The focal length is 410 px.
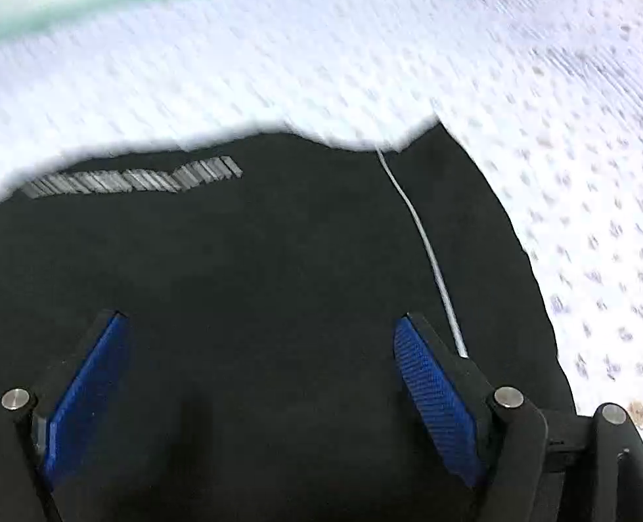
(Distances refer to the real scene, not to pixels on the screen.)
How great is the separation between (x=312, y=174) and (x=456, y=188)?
3.97 inches

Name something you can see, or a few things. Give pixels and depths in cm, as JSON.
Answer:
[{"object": "large black fabric garment", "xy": [200, 271], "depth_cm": 21.7}]

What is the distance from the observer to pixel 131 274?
211mm

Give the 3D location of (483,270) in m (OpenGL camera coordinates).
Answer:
(0.098, -0.008, -0.232)

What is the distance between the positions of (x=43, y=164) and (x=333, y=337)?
0.477 m

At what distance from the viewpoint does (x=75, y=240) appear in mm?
223

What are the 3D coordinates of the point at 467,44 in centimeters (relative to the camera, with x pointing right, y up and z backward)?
(25.5, 34.3, -57.1)

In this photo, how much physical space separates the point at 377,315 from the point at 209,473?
0.374 feet

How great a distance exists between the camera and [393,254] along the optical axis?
0.774 ft

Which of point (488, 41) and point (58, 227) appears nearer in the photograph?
point (58, 227)

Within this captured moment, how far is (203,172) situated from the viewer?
26.4 cm

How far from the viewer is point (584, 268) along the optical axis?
0.301 metres

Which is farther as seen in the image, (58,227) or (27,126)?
(27,126)

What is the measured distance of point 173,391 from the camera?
0.178 m

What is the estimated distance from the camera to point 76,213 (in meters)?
0.236

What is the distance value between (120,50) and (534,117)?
0.702 metres

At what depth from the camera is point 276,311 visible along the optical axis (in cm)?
20.8

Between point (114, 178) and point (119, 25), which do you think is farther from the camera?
point (119, 25)
